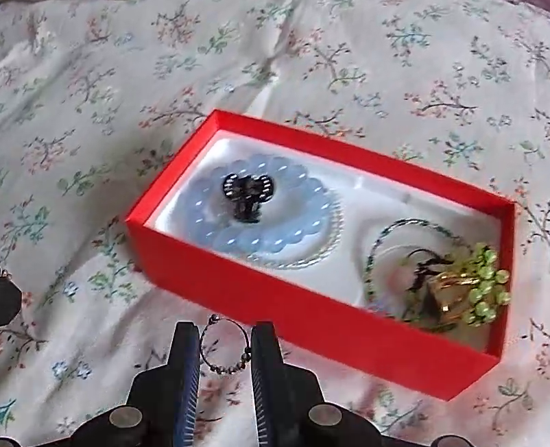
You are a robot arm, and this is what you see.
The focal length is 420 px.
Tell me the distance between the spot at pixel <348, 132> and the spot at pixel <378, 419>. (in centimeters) Measured point to point, the spot at pixel <348, 132> and the spot at pixel <378, 419> are 20.0 cm apart.
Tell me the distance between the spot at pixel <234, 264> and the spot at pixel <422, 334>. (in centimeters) Measured point to point, the spot at pixel <234, 264> and the spot at pixel <422, 334> are 8.4 cm apart.
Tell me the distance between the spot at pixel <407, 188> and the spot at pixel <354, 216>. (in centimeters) Measured point to point, the spot at pixel <407, 188> and the spot at pixel <354, 216> are 3.5 cm apart.
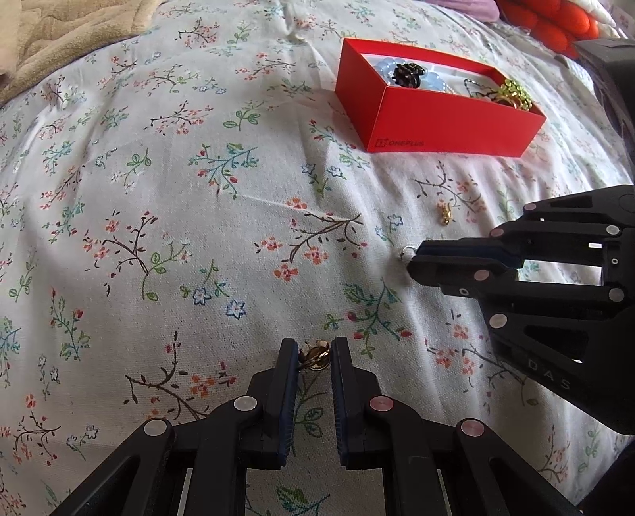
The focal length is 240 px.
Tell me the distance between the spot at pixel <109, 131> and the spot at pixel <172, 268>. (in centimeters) Measured point to point, the spot at pixel <109, 131> and the spot at pixel <172, 268> are 17.6 cm apart.
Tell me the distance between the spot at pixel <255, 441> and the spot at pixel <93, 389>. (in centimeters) Measured point to point, the spot at pixel <255, 441> and the spot at pixel <93, 389> are 11.2 cm apart.
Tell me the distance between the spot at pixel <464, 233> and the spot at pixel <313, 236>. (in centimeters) Measured point to point, the spot at pixel <464, 233> and the spot at pixel <313, 236> are 10.5 cm apart.
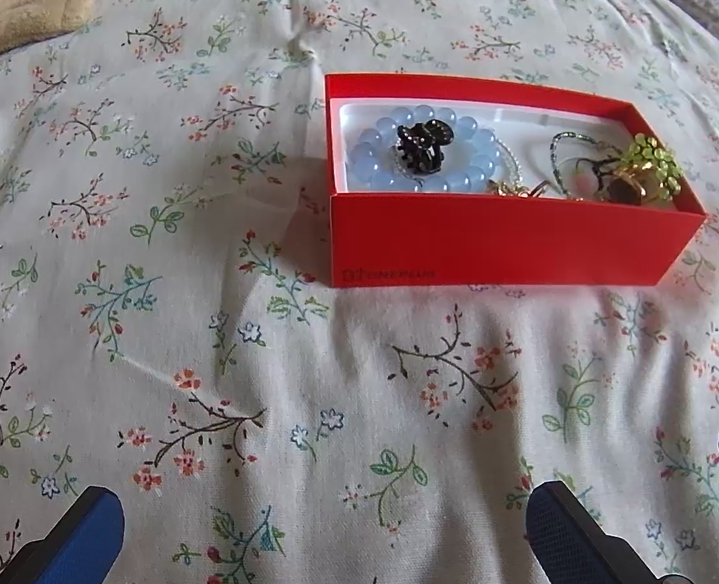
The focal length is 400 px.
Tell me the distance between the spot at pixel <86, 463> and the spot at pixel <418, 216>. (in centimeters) Measured point to point, the spot at pixel <86, 463> and the spot at pixel <418, 216> are 16.8 cm apart.
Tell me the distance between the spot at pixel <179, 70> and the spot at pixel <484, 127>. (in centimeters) Measured point to point, the spot at pixel <179, 70> and the spot at pixel <484, 127> are 23.4 cm apart.
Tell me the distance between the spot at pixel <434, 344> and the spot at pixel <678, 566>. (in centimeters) Measured point to point, the spot at pixel <434, 344> and the spot at pixel <678, 566> are 15.4 cm apart.
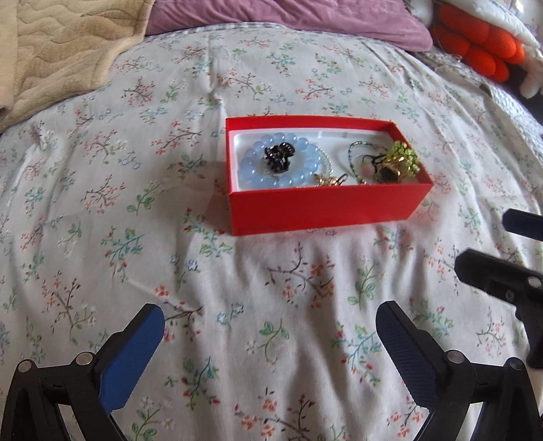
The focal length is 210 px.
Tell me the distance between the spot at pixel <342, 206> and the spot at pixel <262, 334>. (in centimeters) Measured point to point, the spot at pixel <342, 206> and the spot at pixel <262, 334> are 12.0 cm apart.
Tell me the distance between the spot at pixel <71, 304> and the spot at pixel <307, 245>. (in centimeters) Measured point to point, the spot at pixel <71, 304> and the spot at pixel <307, 245> are 22.4 cm apart.
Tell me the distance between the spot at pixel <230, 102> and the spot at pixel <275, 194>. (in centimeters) Measured point to point, the spot at pixel <230, 102> and the spot at pixel <275, 194> are 20.9 cm apart.
